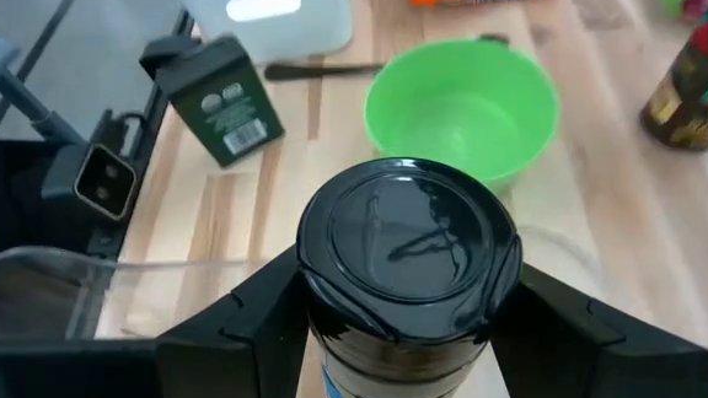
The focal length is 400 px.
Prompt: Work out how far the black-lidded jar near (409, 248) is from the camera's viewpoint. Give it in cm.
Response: 8.3 cm

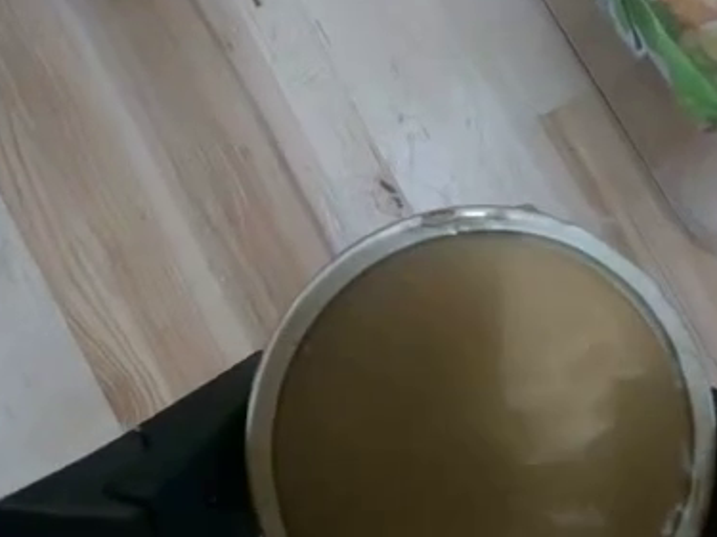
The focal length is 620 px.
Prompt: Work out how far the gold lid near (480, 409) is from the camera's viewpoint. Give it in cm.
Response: 7.5 cm

